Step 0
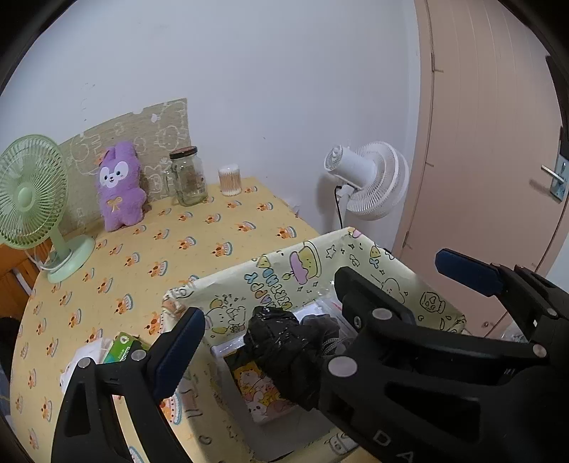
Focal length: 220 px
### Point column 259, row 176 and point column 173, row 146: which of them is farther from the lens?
point column 259, row 176

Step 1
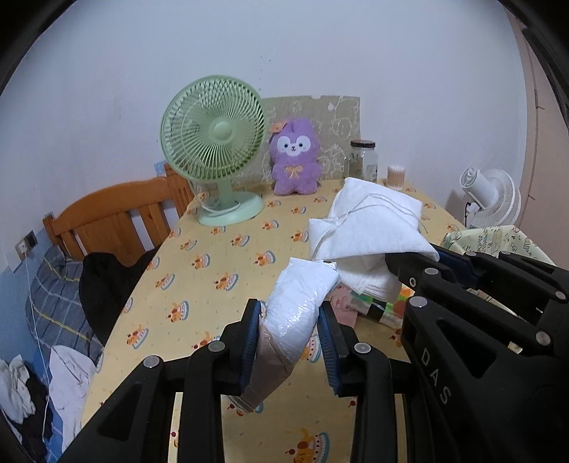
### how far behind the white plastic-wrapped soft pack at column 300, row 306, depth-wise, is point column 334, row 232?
2.2 cm

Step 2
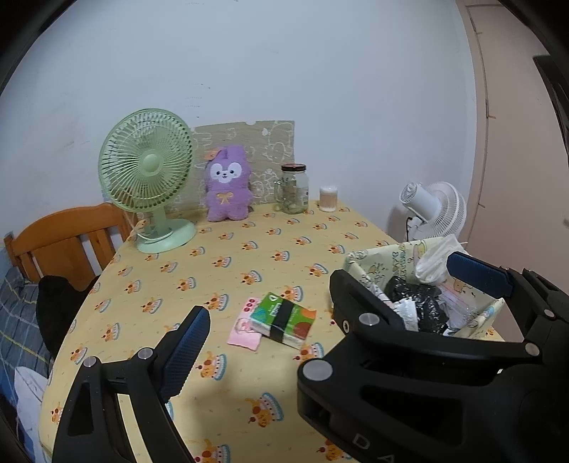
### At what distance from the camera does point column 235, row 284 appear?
36.1 cm

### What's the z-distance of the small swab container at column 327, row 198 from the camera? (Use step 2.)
64.3 cm

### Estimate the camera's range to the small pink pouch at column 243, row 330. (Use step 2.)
26.4 cm

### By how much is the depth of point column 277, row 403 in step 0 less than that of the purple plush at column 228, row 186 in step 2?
42.5 cm

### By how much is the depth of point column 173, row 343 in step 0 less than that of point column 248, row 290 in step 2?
27.0 cm

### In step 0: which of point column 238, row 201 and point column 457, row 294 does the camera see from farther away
point column 457, row 294

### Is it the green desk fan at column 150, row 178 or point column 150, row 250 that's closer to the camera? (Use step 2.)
the green desk fan at column 150, row 178

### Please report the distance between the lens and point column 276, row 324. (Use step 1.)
10.5 cm

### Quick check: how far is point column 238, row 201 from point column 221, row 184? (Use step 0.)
7.4 cm

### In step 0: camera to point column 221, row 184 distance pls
53.4 cm

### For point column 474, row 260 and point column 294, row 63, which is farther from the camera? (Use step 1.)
point column 294, row 63

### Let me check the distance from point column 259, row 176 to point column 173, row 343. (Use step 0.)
66.9 cm

